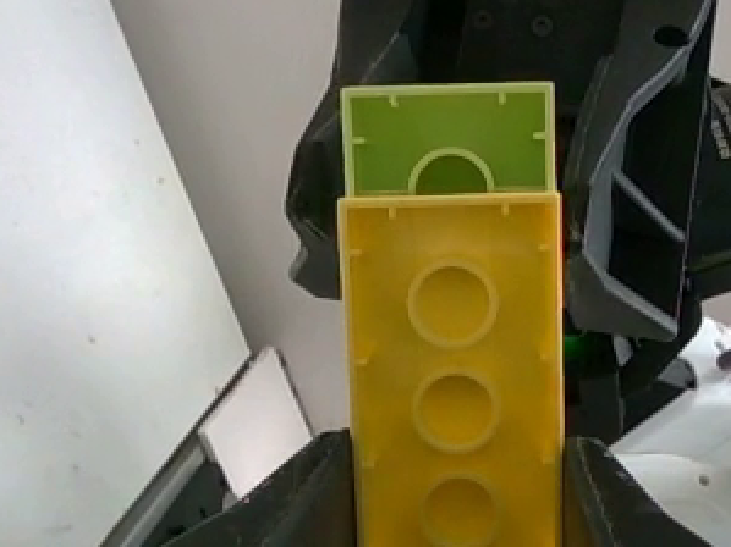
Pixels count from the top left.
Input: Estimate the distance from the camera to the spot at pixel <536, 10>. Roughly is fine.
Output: 24 cm
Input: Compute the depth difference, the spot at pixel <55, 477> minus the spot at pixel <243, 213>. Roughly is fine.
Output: -32 cm
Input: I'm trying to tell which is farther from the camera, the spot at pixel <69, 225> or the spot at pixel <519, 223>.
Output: the spot at pixel <69, 225>
